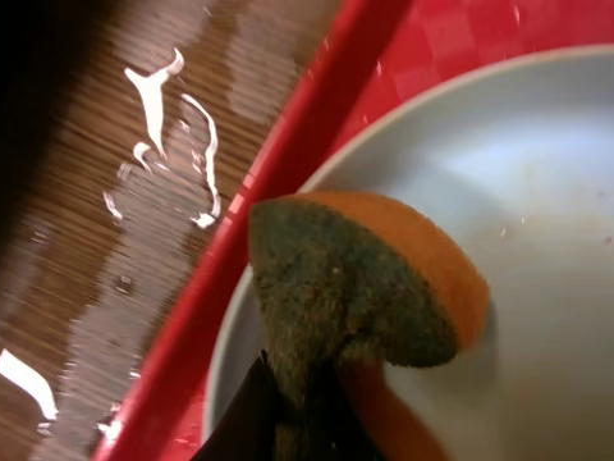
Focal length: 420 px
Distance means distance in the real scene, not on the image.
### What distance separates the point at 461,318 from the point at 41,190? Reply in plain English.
Close to 0.128m.

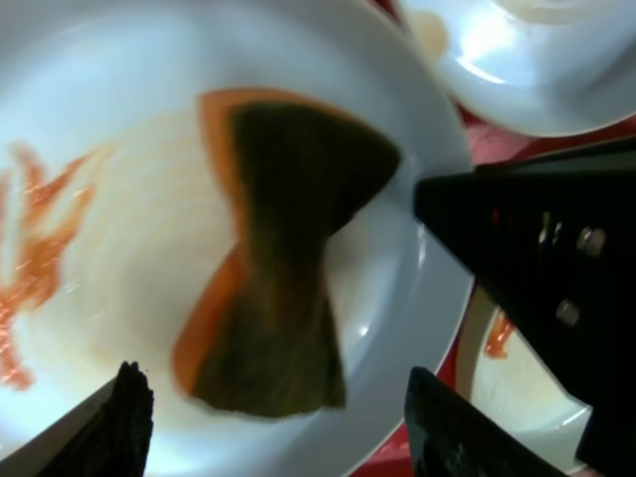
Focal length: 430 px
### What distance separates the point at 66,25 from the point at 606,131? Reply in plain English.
Close to 0.207m.

